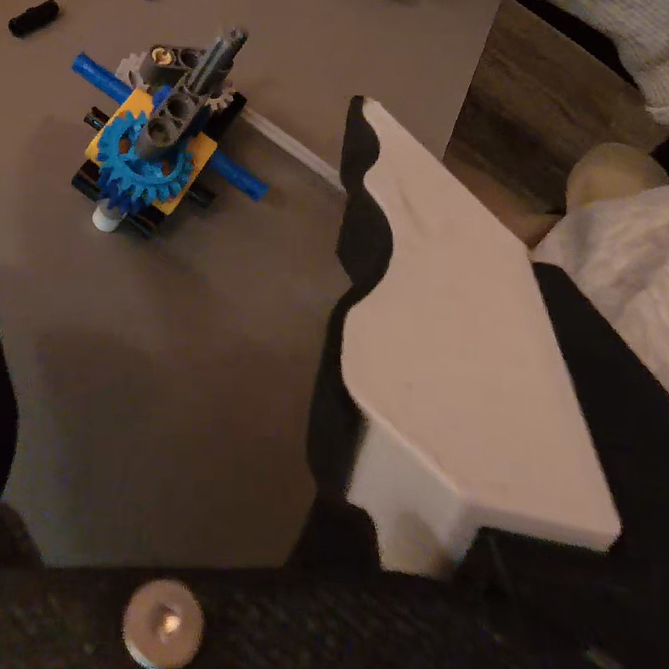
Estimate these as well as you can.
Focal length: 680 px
Question: Need to know how much deeper pixel (535,142) is than pixel (197,152).
A. 127.0 cm
B. 59.5 cm
Answer: A

Question: How much distance separates the camera from pixel (37,535)?
A. 14.5 cm
B. 28.8 cm
Answer: A

Question: distance from camera to pixel (146,177)?
A. 29.5 cm
B. 13.7 cm
Answer: B

Question: Depth of pixel (187,593) from the viewer?
A. 2.7 cm
B. 3.9 cm
C. 5.8 cm
D. 8.5 cm
Answer: C

Question: How far is pixel (37,535) away from pixel (442,130)?
A. 35.5 cm
B. 18.0 cm
Answer: B

